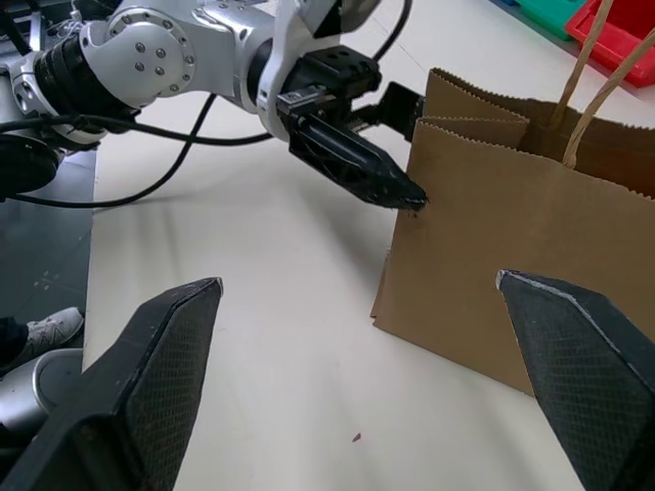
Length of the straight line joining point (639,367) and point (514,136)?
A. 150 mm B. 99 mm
A
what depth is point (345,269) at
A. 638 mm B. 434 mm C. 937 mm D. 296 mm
D
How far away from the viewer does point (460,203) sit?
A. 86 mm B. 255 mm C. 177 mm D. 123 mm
C
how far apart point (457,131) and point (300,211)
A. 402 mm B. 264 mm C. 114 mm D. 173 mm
D
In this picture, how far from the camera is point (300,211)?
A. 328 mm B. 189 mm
A
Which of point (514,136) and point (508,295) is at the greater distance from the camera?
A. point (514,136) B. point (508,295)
A
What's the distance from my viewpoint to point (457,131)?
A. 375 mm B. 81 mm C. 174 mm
C
